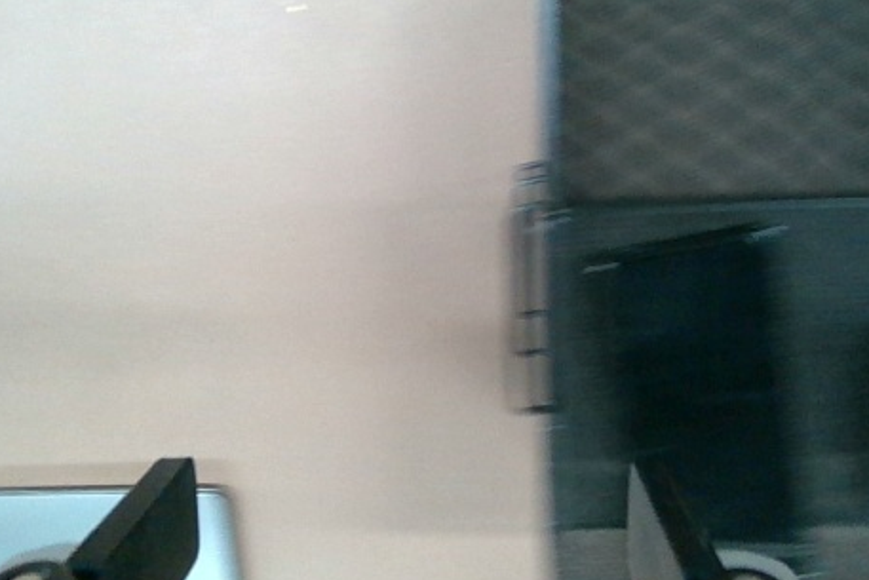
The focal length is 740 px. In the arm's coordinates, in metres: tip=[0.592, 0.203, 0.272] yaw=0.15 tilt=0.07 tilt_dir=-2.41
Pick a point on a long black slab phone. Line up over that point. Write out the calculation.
Long black slab phone: at (683, 383)
Where the gripper would land: (472, 244)
Offset right in the image ≈ 0.093 m
Offset up in the image ≈ -0.034 m
Image right, in the arm's axes = (cos(yaw), sin(yaw)) = (cos(0.15), sin(0.15)) = (0.989, 0.149)
Image up, in the arm's axes = (-sin(yaw), cos(yaw)) = (-0.149, 0.989)
Move = offset right × image right + offset up × image up = 0.093 × (0.989, 0.149) + (-0.034) × (-0.149, 0.989) = (0.097, -0.020) m
New position = tip + move = (0.592, 0.203) + (0.097, -0.020) = (0.689, 0.183) m
Length of the move = √(0.097² + (-0.020)²) = 0.099 m
Lined up before the move (within 0.02 m)? 0.099 ≥ 0.02, so no
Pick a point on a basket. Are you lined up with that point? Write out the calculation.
Basket: at (750, 42)
Where the gripper would land: (472, 244)
Offset right in the image ≈ 0.155 m
Offset up in the image ≈ 0.114 m
Image right, in the arm's axes = (cos(yaw), sin(yaw)) = (cos(0.15), sin(0.15)) = (0.989, 0.149)
Image up, in the arm's axes = (-sin(yaw), cos(yaw)) = (-0.149, 0.989)
Move = offset right × image right + offset up × image up = 0.155 × (0.989, 0.149) + 0.114 × (-0.149, 0.989) = (0.136, 0.136) m
New position = tip + move = (0.592, 0.203) + (0.136, 0.136) = (0.728, 0.339) m
Length of the move = √(0.136² + 0.136²) = 0.192 m
Lined up (within 0.02 m)? 0.192 ≥ 0.02, so no
